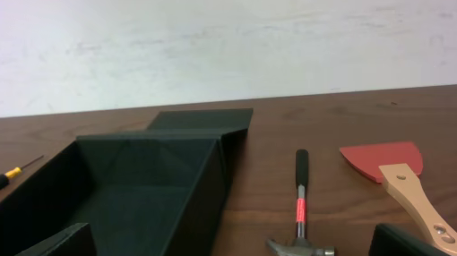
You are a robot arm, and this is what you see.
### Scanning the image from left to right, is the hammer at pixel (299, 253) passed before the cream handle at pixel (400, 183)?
yes

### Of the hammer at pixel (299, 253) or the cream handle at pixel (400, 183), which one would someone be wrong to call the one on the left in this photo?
the cream handle

